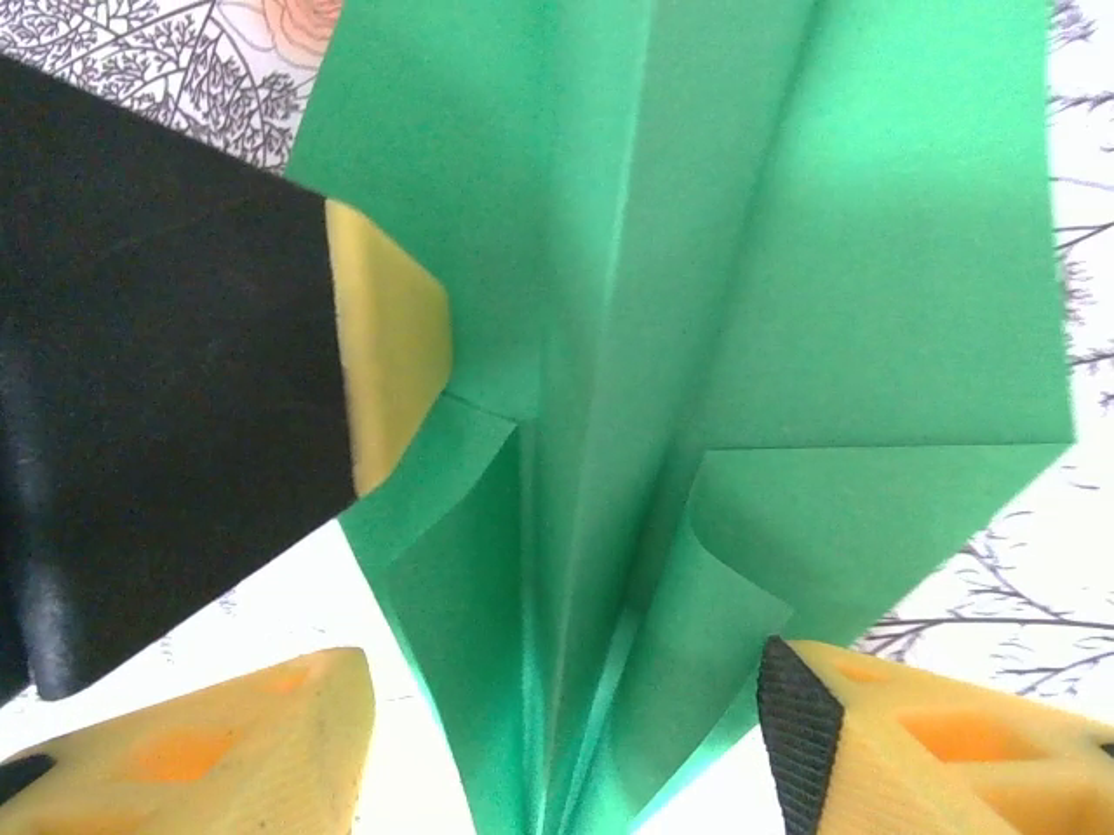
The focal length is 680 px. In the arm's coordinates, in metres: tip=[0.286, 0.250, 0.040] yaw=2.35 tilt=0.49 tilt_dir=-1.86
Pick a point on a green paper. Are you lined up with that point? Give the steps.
Green paper: pixel (737, 235)
Where the gripper would land: (590, 643)
Error right in the picture ≈ 0.023 m
Error up in the picture ≈ 0.062 m
Picture right, in the arm's axes = (cos(yaw), sin(yaw)) = (cos(2.35), sin(2.35)) = (-0.703, 0.711)
Picture up, in the arm's axes = (-sin(yaw), cos(yaw)) = (-0.711, -0.703)
Move = error right × picture right + error up × picture up = 0.023 × (-0.703, 0.711) + 0.062 × (-0.711, -0.703) = (-0.060, -0.027) m
Goal = tip + move = (0.286, 0.250) + (-0.060, -0.027) = (0.226, 0.223) m
Length of the move = √((-0.060)² + (-0.027)²) = 0.066 m
Lined up (within 0.02 m)? 0.066 ≥ 0.02, so no
